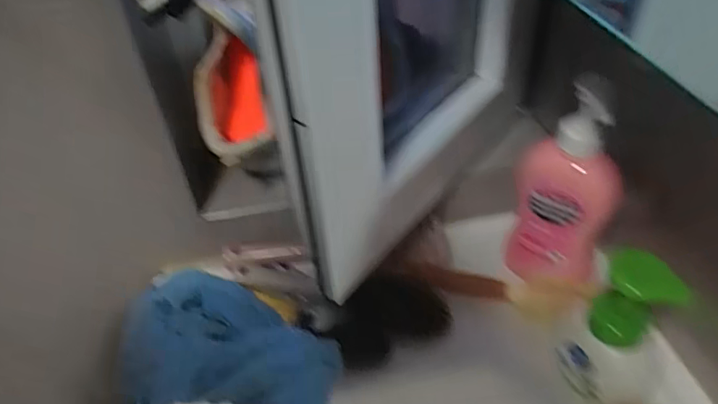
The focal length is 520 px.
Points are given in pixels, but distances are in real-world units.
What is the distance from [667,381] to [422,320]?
22.1 cm

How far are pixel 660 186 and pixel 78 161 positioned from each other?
22.84 inches

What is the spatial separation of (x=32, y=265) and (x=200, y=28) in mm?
330

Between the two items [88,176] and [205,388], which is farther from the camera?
[88,176]

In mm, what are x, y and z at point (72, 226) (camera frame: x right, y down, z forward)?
(-316, 27, 574)

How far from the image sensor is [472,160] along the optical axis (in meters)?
0.623

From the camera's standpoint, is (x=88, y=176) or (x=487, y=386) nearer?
(x=487, y=386)

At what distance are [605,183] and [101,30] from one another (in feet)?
1.499

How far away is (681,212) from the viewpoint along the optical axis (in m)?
0.508

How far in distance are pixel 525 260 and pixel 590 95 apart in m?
0.193

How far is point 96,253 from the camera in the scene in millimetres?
592

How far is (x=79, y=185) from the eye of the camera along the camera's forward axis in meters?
0.549

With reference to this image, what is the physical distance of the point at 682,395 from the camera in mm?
469

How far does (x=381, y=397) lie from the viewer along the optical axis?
1.637 ft

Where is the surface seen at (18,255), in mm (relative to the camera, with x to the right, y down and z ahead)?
(-376, 59, 575)

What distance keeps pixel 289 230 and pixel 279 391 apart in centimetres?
18.1

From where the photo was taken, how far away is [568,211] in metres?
0.483

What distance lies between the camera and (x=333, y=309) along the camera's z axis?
0.544 meters

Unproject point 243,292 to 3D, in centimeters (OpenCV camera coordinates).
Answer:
(-12.3, 9.6, 55.6)

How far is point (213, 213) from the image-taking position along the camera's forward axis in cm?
57.4

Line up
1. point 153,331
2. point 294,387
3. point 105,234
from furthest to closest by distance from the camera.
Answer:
point 105,234 → point 153,331 → point 294,387

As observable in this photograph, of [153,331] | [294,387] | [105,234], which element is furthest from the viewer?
[105,234]

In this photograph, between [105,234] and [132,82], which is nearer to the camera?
[132,82]
